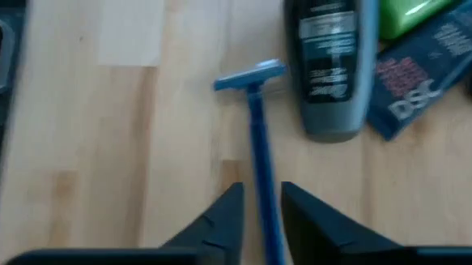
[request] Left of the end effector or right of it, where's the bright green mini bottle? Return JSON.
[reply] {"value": "right"}
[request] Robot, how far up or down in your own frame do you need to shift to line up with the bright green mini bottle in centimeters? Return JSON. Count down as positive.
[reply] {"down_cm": -7.3}
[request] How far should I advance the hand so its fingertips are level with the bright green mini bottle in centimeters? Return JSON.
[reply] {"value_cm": 5.7}
